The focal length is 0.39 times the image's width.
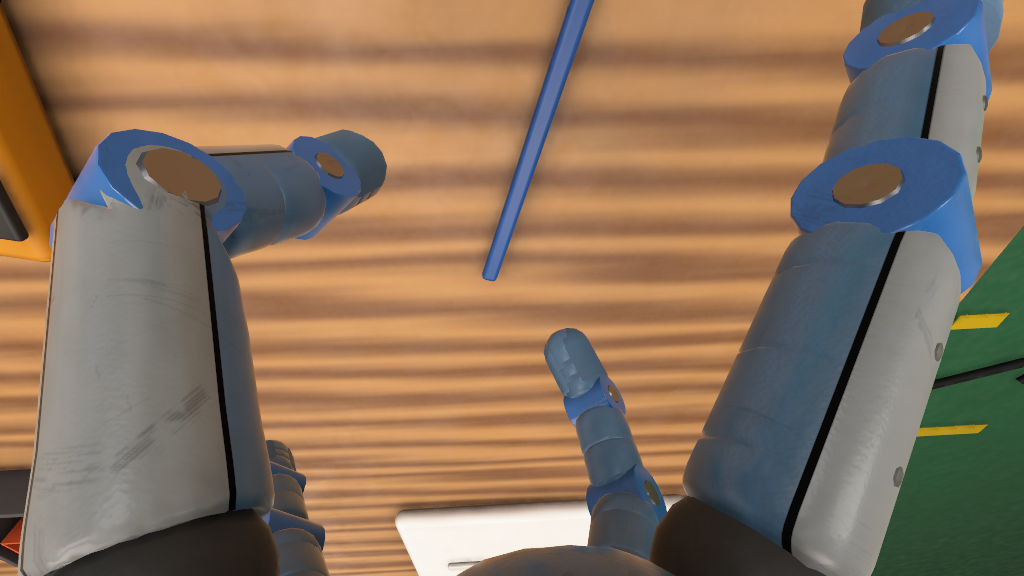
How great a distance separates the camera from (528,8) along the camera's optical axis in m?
0.240

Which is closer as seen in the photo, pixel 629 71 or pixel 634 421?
pixel 629 71

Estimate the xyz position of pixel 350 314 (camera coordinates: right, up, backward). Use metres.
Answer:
(-0.144, -0.024, -0.376)

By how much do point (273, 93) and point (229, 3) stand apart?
0.155ft

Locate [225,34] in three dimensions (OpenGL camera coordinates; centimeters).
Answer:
(-16.4, 14.6, -24.1)

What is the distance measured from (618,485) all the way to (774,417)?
0.092m

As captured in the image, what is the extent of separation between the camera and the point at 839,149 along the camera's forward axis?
6.2 cm

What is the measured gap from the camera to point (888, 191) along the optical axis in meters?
0.051

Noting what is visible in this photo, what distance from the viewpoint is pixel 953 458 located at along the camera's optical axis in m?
2.181

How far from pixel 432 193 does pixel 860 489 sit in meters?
0.296

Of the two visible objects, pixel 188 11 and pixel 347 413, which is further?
pixel 347 413

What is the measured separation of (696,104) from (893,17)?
228 millimetres

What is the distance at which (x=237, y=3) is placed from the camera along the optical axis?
232 mm

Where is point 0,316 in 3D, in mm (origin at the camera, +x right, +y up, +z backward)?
(-439, -24, -360)

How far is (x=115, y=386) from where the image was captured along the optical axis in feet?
0.136

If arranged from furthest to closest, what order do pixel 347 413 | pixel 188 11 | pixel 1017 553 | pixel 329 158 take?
pixel 1017 553 > pixel 347 413 > pixel 188 11 > pixel 329 158

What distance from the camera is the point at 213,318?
51mm

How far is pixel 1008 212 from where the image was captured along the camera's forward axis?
1.111 feet

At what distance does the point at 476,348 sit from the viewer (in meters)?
0.409

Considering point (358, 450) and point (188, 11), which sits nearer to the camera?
point (188, 11)

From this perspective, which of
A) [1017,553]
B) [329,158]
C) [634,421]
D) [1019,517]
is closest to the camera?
[329,158]

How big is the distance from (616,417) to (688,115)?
0.227 metres

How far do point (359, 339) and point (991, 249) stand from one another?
56.3 cm
